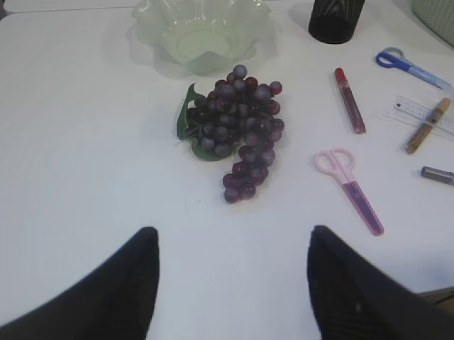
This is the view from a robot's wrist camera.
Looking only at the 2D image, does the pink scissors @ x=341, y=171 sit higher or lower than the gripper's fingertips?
In the 2D image, the pink scissors @ x=341, y=171 appears higher than the gripper's fingertips.
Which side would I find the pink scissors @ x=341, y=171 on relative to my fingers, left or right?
Right.
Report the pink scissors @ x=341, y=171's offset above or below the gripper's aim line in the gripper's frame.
Move 9.7 centimeters down.
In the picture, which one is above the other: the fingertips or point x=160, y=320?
In the picture, the fingertips are above point x=160, y=320.
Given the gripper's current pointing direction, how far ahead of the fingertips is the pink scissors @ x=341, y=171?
About 29.5 centimeters along the axis.
